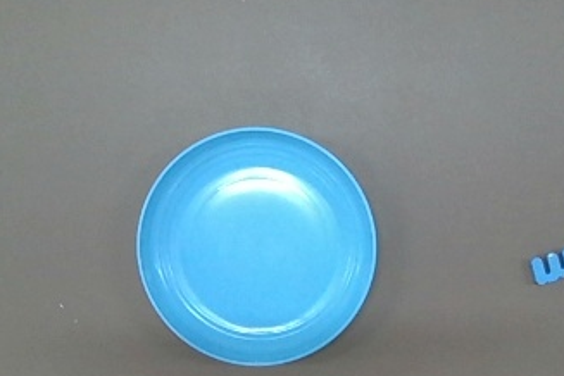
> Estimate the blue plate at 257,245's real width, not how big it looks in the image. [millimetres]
Close to 198 mm.
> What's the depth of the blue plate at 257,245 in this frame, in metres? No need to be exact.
0.57 m.
